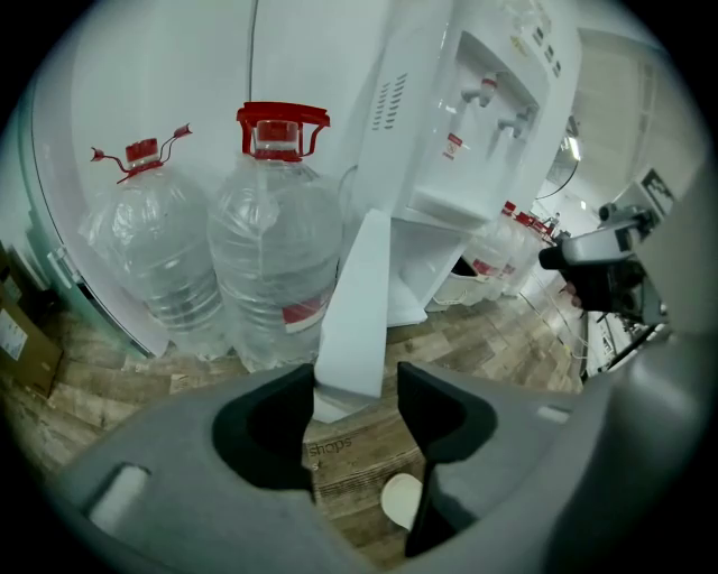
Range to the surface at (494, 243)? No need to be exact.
About 553 mm
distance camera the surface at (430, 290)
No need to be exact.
About 553 mm
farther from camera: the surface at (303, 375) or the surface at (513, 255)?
The surface at (513, 255)
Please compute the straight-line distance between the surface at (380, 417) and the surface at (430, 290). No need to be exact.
About 417 mm
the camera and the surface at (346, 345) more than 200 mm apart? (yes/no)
No
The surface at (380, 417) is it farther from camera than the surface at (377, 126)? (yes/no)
Yes
